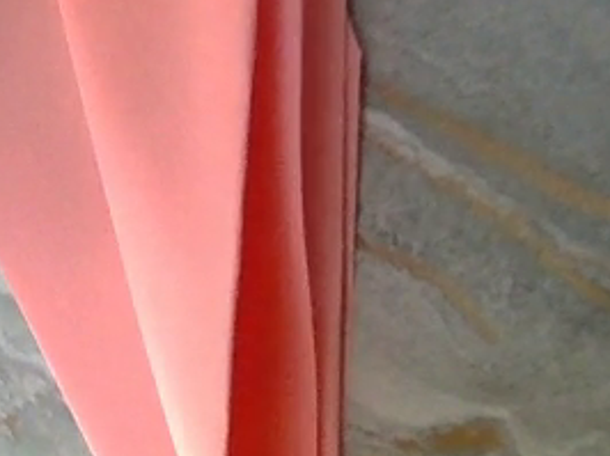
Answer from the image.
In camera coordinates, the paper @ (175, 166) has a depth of 8.2 cm.
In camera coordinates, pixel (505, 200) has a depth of 6.5 cm.
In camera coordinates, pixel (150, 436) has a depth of 9.8 cm.
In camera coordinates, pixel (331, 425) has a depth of 8.0 cm.
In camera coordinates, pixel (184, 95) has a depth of 7.9 cm.
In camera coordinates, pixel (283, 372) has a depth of 7.9 cm.
